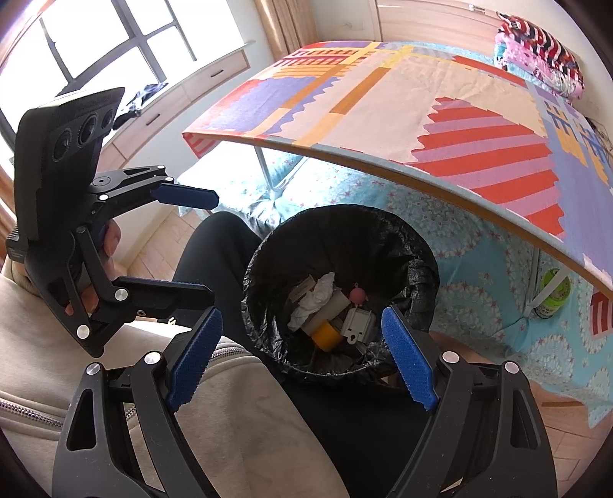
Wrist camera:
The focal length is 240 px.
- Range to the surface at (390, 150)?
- 21 centimetres
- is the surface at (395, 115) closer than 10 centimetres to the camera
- no
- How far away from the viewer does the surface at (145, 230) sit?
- 131 centimetres
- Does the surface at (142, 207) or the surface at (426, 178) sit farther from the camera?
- the surface at (142, 207)
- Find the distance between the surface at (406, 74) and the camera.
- 29 centimetres
